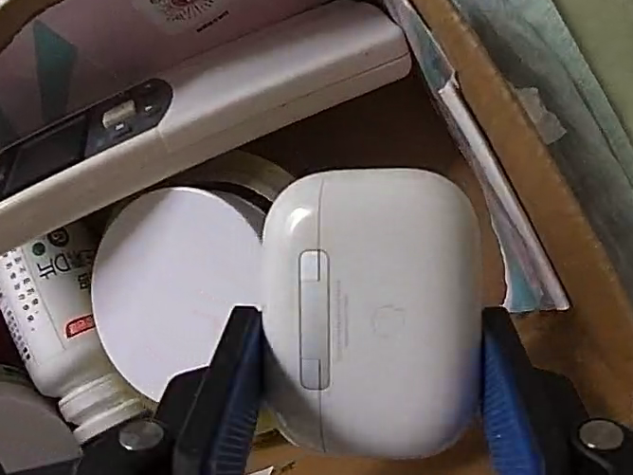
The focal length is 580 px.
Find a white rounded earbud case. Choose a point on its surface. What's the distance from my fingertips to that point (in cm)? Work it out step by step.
Where the fingertips would meet: pixel (370, 338), depth ≈ 12.9 cm
White rounded earbud case: pixel (371, 258), depth ≈ 10.7 cm
Forward = object depth - fingertip depth = 10.7 - 12.9 = -2.2 cm
Right of the fingertips ≈ 0.0 cm
Down from the fingertips ≈ -2.2 cm
Total distance = √(forward² + right² + down²) = √((-2.2)² + 0.0² + (-2.2)²) = 3.1 cm
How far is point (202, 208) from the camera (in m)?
0.166
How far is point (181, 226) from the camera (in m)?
0.167
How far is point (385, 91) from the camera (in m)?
0.212
